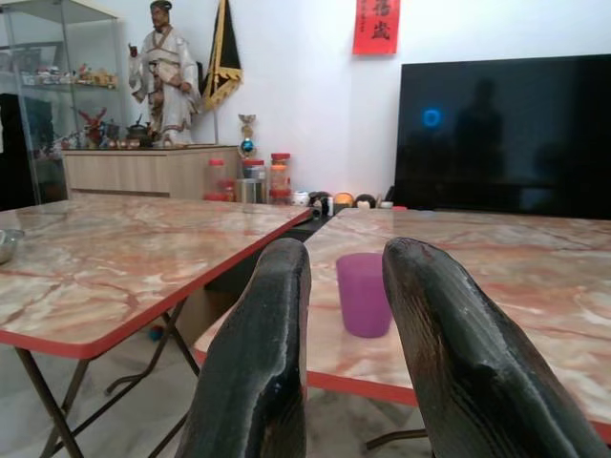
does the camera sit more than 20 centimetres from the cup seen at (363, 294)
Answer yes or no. yes
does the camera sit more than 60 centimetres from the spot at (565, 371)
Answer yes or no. no
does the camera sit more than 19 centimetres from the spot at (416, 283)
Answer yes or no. no
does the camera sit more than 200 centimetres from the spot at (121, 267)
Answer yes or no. no
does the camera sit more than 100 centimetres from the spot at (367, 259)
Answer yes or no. no
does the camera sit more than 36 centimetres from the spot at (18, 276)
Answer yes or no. yes
